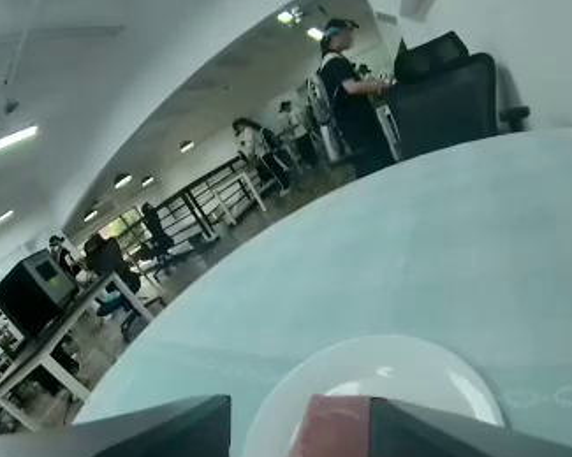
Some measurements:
Prompt: Can you tell how far the white plate near x=440, y=364 is from the camera? Report lengths in inches. Just the number.
Response: 5.4

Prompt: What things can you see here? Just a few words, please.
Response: Plate, reddish object, gripper, table, chairs, desks, people, ceiling lights

Prompt: Which of the spot at x=164, y=343 and the spot at x=180, y=48 is at the front, depth-wise?
Response: spot at x=164, y=343

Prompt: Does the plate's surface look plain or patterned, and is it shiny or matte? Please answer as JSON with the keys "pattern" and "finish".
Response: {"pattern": "plain", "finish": "shiny"}

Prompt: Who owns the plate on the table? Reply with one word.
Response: Unknown

